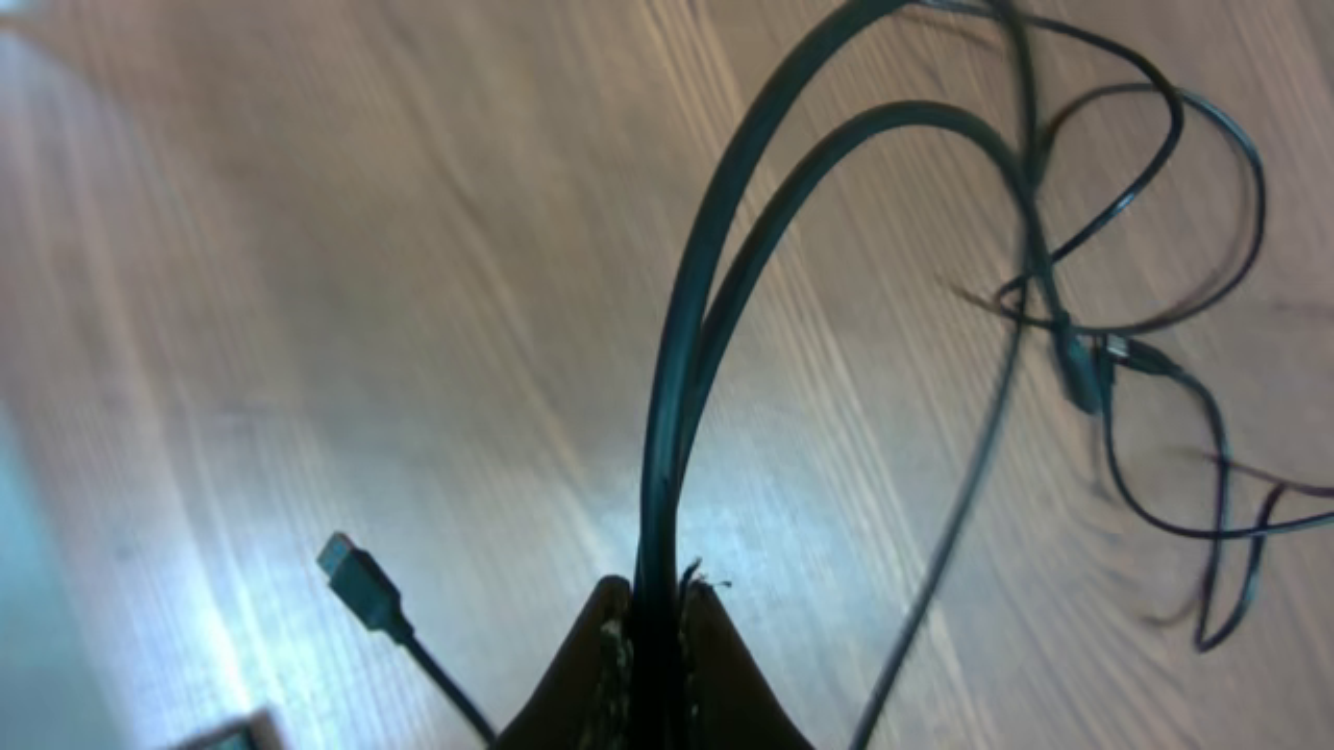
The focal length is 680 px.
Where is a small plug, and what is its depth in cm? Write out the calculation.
Pixel: (363, 586)
Edge pixels: (328, 544), (408, 640)
Apparent span = √((408 - 328)² + (640 - 544)²) = 125 px
Physical span ≈ 6.8 cm
Depth = focal length × physical span / apparent span = 680 × 6.8 / 125 = 37.0 cm
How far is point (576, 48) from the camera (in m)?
0.395
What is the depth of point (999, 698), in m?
0.399
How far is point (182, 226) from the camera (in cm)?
36.6
